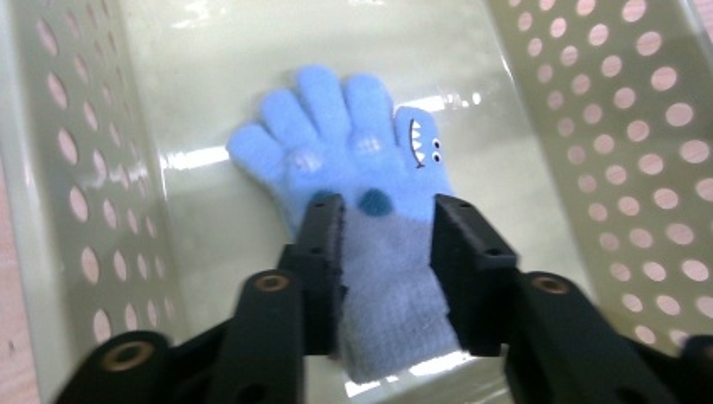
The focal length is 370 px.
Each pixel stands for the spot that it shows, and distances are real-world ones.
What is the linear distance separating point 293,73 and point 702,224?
18.6 centimetres

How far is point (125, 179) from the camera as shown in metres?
0.125

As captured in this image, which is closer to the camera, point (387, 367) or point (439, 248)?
point (439, 248)

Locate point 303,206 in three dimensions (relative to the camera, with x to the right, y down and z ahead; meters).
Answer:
(-0.021, 0.002, 0.144)

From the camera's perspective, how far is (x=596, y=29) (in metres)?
0.160

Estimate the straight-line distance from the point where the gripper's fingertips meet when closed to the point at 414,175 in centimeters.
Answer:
5.4

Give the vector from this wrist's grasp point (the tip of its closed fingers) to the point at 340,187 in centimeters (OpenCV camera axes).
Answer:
(-1.6, -1.3, 3.6)

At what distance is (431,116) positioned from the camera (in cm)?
17.6

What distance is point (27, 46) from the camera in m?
0.088

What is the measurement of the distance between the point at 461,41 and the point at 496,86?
3.3 cm

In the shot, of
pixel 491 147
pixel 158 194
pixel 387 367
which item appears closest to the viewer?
pixel 387 367

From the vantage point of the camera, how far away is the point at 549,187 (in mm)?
200

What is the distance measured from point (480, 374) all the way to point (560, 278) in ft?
0.409

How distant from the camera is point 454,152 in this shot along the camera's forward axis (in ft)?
0.635

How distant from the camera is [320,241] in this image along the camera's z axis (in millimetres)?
80

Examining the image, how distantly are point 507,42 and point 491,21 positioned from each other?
1.8cm

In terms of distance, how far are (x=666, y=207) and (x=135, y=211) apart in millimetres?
207

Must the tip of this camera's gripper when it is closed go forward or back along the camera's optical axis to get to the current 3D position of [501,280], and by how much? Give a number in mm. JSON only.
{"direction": "back", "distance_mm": 39}

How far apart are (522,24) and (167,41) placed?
0.181 m

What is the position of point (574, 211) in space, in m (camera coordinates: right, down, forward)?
(0.115, 0.005, 0.192)

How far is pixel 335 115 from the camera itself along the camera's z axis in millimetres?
164

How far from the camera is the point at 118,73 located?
145 millimetres

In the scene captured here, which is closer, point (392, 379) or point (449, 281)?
point (449, 281)

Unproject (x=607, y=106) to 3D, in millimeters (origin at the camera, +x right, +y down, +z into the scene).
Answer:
(113, -43, 163)

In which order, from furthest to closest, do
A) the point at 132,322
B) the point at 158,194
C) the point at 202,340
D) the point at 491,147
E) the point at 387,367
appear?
the point at 491,147 > the point at 158,194 > the point at 387,367 > the point at 132,322 > the point at 202,340

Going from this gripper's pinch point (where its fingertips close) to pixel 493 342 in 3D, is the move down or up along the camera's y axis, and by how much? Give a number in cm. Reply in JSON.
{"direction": "down", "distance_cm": 2.3}
